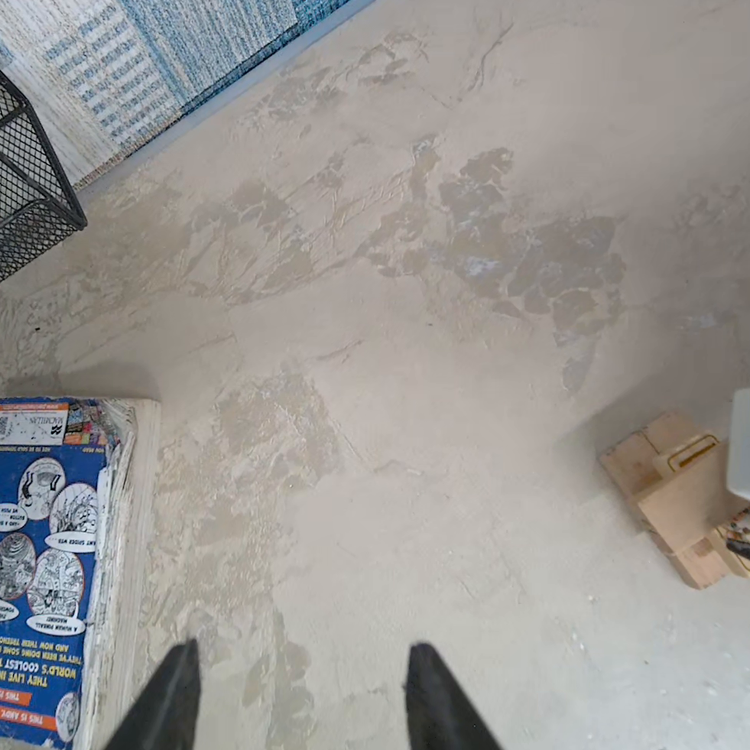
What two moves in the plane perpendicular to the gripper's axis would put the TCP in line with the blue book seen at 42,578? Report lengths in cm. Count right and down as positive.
-16.5, 19.7
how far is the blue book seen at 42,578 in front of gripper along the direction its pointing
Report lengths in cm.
17.1
